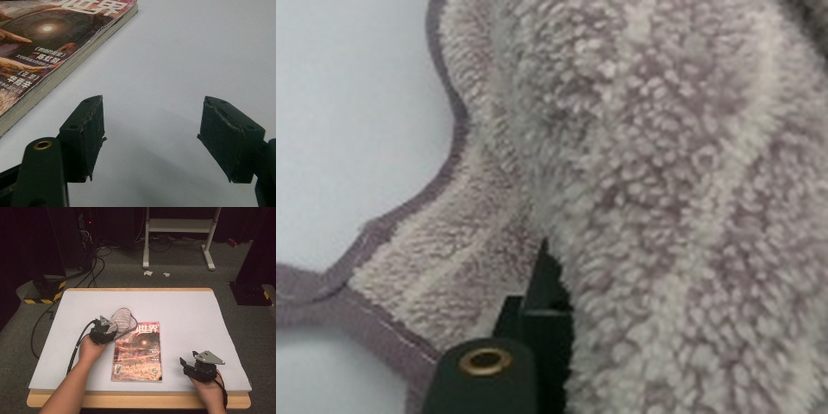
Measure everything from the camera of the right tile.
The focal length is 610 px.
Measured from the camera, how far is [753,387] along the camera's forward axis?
2.45 inches

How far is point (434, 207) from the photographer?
12.0 cm

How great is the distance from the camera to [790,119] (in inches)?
2.81

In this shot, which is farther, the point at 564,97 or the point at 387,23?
the point at 387,23

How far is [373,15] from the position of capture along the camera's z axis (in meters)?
0.17

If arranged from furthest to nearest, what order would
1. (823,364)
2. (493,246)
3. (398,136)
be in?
(398,136) > (493,246) > (823,364)

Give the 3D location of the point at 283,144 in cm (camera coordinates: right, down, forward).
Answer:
(-6.4, -1.5, 15.4)

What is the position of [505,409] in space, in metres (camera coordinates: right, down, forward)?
(-0.005, 0.021, 0.062)

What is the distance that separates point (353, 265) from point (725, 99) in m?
0.07

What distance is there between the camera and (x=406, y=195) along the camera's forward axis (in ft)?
0.46

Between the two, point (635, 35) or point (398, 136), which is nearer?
point (635, 35)

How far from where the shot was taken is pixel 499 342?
0.247 feet

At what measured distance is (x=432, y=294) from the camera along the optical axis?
0.348 feet

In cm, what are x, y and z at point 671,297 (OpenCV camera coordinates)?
(1.3, 1.0, 6.7)

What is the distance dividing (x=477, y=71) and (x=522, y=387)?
0.07 meters

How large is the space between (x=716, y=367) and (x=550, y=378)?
0.071 feet

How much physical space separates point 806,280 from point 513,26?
0.05m

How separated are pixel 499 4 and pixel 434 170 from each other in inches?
2.37

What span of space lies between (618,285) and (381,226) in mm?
64

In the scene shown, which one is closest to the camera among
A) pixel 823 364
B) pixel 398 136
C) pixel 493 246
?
pixel 823 364

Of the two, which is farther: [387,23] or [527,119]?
[387,23]

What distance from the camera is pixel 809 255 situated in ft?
0.22

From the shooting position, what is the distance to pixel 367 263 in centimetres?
11.5
